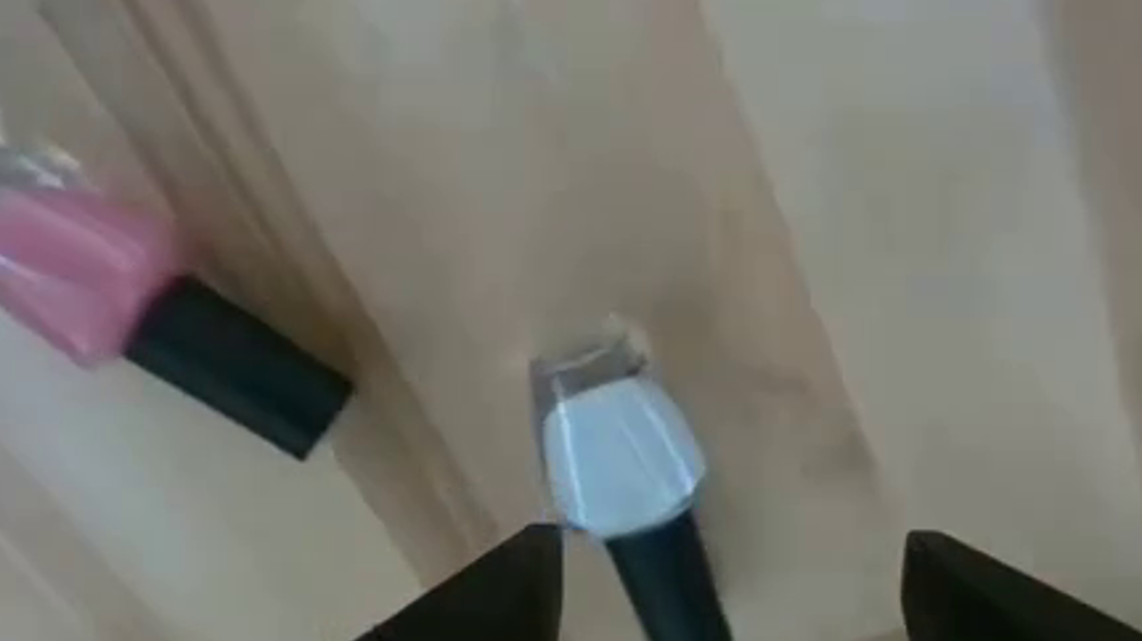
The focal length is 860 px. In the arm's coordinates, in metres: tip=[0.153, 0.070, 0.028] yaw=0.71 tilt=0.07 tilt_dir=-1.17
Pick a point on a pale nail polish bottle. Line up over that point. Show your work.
Pale nail polish bottle: pixel (631, 499)
Where the gripper would land: (718, 421)
Error right in the image ≈ -0.014 m
Error up in the image ≈ -0.005 m
Image right, in the arm's axes = (cos(yaw), sin(yaw)) = (cos(0.71), sin(0.71)) = (0.758, 0.652)
Image up, in the arm's axes = (-sin(yaw), cos(yaw)) = (-0.652, 0.758)
Move = error right × image right + error up × image up = -0.014 × (0.758, 0.652) + (-0.005) × (-0.652, 0.758) = (-0.007, -0.013) m
New position = tip + move = (0.153, 0.070) + (-0.007, -0.013) = (0.146, 0.057) m
Distance to move = √((-0.007)² + (-0.013)²) = 0.015 m
Lined up before the move (within 0.02 m)? 0.015 < 0.02, so yes
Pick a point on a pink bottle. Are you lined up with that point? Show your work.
Pink bottle: pixel (96, 295)
Where the gripper would land: (718, 421)
Error right in the image ≈ -0.090 m
Error up in the image ≈ 0.027 m
Image right, in the arm's axes = (cos(yaw), sin(yaw)) = (cos(0.71), sin(0.71)) = (0.758, 0.652)
Image up, in the arm's axes = (-sin(yaw), cos(yaw)) = (-0.652, 0.758)
Move = error right × image right + error up × image up = -0.090 × (0.758, 0.652) + 0.027 × (-0.652, 0.758) = (-0.086, -0.038) m
New position = tip + move = (0.153, 0.070) + (-0.086, -0.038) = (0.067, 0.032) m
Distance to move = √((-0.086)² + (-0.038)²) = 0.094 m
Lined up (within 0.02 m)? 0.094 ≥ 0.02, so no
